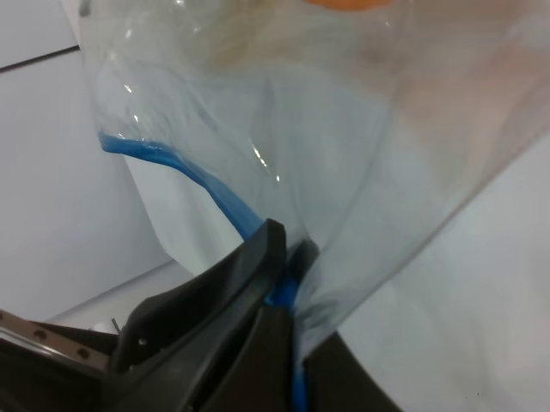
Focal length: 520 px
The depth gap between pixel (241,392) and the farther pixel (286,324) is 21 millimeters.
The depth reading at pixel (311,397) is 84 millimeters.
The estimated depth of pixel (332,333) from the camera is 101 millimeters.
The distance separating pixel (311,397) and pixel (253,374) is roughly 10 millimeters.
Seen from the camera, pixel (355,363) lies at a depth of 90 millimeters.
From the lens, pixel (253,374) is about 87 millimeters away.
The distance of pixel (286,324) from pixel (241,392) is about 23 millimeters.
